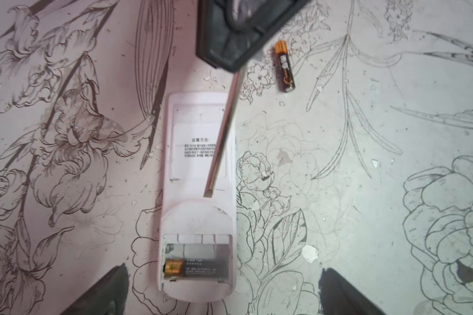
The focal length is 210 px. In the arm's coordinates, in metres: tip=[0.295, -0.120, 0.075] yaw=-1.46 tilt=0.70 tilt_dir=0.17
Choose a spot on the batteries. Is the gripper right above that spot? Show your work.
Batteries: pixel (194, 267)
Where the gripper would land: (224, 256)
Gap right in the image ~ -0.022 m
Gap up in the image ~ -0.007 m
Image right, in the arm's axes = (cos(yaw), sin(yaw)) = (cos(-1.46), sin(-1.46)) = (0.111, -0.994)
Image up, in the arm's axes = (-sin(yaw), cos(yaw)) = (0.994, 0.111)
Move = gap right * image right + gap up * image up = -0.022 * (0.111, -0.994) + (-0.007) * (0.994, 0.111) = (-0.009, 0.021) m
New position = tip + move = (0.295, -0.120) + (-0.009, 0.021) = (0.286, -0.099) m
Length of the move = sqrt((-0.009)**2 + 0.021**2) = 0.023 m
Lined up (within 0.02 m)? 0.023 >= 0.02, so no
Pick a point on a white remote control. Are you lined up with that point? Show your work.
White remote control: pixel (197, 172)
Where the gripper would land: (224, 256)
Gap right in the image ~ -0.021 m
Gap up in the image ~ 0.057 m
Image right, in the arm's axes = (cos(yaw), sin(yaw)) = (cos(-1.46), sin(-1.46)) = (0.111, -0.994)
Image up, in the arm's axes = (-sin(yaw), cos(yaw)) = (0.994, 0.111)
Move = gap right * image right + gap up * image up = -0.021 * (0.111, -0.994) + 0.057 * (0.994, 0.111) = (0.054, 0.027) m
New position = tip + move = (0.295, -0.120) + (0.054, 0.027) = (0.349, -0.093) m
Length of the move = sqrt(0.054**2 + 0.027**2) = 0.060 m
Lined up (within 0.02 m)? 0.060 >= 0.02, so no
